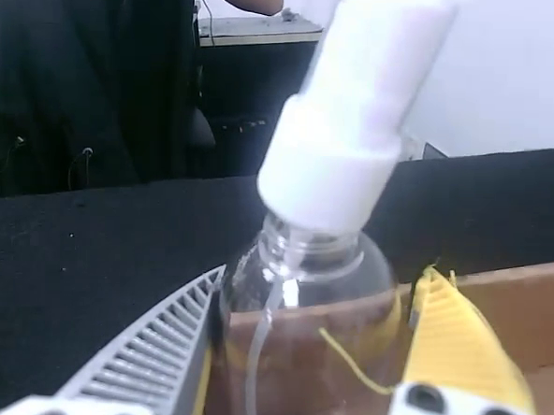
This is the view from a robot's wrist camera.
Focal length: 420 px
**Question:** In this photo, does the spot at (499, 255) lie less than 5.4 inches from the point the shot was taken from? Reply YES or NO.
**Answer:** NO

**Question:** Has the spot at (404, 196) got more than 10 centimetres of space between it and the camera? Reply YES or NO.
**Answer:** YES

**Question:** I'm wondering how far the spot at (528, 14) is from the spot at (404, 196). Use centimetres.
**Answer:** 84.8 centimetres

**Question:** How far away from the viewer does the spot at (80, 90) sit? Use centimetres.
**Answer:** 50.3 centimetres

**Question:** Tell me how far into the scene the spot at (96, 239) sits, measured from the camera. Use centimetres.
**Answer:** 30.1 centimetres

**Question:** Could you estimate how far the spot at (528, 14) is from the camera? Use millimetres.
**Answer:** 937 millimetres

